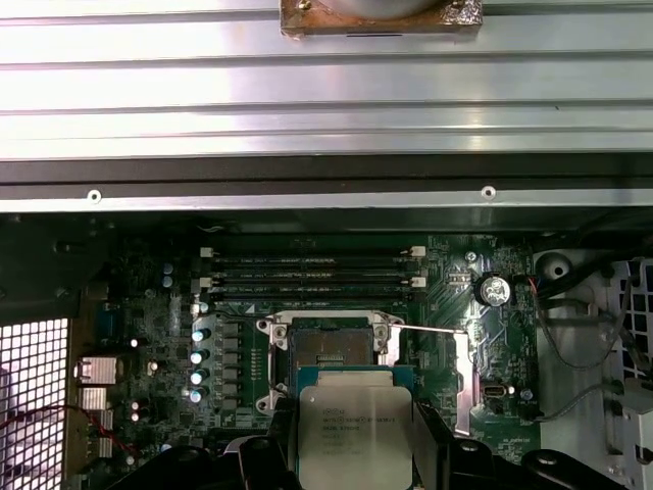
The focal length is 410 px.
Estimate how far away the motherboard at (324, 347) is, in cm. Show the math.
Real span ~ 29.4 cm
Edges: (101, 353), (535, 343)
Apparent span = sqrt((535 - 101)**2 + (353 - 343)**2) = 434 px
Distance from the camera = focal length * real span / apparent span = 410 * 29.4 / 434 = 27.8 cm
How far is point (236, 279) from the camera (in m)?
0.286
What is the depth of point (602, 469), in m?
0.283
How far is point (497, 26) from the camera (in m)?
0.318
